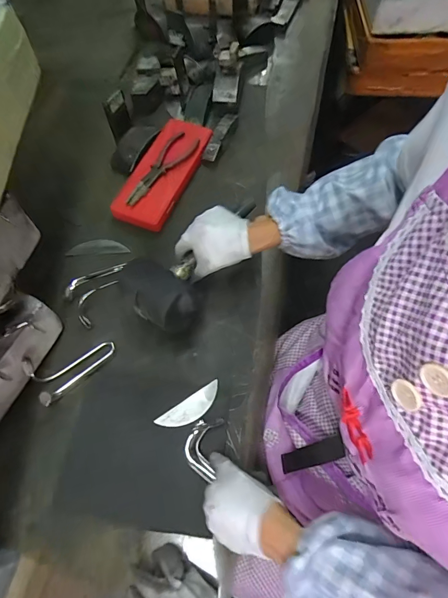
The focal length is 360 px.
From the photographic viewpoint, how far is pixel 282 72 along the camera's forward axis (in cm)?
88.8

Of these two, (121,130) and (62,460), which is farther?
(121,130)

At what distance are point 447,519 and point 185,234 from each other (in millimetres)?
402

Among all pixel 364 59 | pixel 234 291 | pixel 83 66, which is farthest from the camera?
pixel 364 59

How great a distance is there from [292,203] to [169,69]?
548mm

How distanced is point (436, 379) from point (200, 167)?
2.037 feet

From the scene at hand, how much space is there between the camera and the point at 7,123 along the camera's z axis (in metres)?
0.38

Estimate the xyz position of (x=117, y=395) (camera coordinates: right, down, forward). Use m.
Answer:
(-0.151, 0.136, 0.508)

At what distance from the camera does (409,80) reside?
3.728 ft

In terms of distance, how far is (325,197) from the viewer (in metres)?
0.46

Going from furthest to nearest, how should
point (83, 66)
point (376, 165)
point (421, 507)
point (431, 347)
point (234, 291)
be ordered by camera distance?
1. point (83, 66)
2. point (234, 291)
3. point (376, 165)
4. point (421, 507)
5. point (431, 347)

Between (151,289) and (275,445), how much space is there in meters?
0.28

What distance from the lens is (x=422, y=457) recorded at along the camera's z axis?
215mm

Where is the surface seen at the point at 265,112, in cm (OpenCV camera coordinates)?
(9.4, -42.5, 81.9)

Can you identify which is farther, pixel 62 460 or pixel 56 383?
pixel 56 383

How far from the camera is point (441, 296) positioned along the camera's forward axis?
19.4 cm

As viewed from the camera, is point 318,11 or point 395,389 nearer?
point 395,389

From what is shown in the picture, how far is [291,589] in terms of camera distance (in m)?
0.31

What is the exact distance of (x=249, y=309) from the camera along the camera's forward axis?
1.910 feet

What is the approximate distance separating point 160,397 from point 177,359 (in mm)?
61

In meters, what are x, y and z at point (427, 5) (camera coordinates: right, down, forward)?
(0.586, -0.843, 1.035)

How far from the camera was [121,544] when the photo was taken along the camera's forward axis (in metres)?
0.44

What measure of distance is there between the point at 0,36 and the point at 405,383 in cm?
51.0
